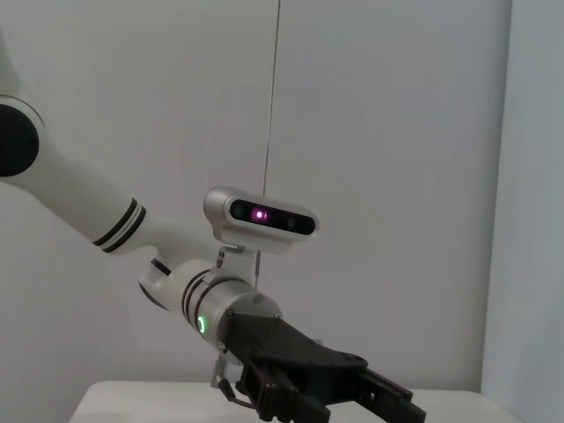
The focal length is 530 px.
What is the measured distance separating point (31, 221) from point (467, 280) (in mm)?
657

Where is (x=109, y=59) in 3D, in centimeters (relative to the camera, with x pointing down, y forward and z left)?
(-21.2, 74.1, 24.5)

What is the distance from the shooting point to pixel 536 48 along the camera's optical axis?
779mm

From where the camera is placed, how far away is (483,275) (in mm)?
863

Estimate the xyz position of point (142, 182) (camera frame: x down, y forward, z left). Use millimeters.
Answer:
(-43, 759, 206)

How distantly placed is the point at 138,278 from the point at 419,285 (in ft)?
1.412

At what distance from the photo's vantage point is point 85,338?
761 mm

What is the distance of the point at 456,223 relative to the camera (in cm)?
85.0

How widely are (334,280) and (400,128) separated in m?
0.256

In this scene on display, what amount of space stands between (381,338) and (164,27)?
56.5 centimetres

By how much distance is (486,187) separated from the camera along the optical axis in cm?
85.3

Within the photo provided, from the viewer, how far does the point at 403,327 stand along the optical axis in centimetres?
84.6

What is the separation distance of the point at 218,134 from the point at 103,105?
0.527 ft

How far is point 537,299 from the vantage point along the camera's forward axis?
0.754 m

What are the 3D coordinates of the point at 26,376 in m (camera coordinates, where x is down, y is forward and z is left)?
(0.228, 0.751, 0.364)

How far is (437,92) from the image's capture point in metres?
0.828

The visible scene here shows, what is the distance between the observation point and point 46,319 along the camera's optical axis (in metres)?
0.749

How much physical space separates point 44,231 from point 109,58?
10.01 inches
